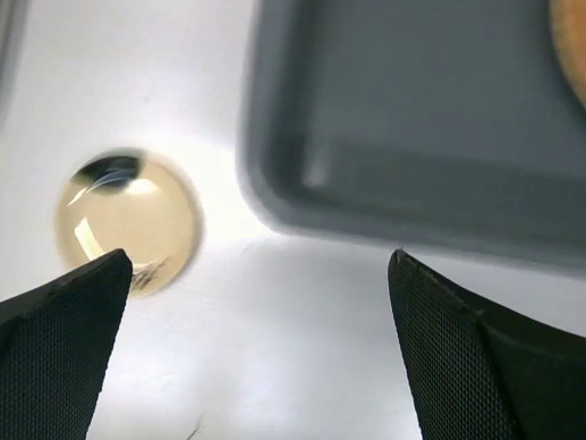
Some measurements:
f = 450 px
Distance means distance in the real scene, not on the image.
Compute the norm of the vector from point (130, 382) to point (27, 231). 20.0 centimeters
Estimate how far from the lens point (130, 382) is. 47.3 centimeters
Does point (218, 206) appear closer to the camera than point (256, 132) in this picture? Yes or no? No
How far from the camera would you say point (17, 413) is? 8.4 centimeters
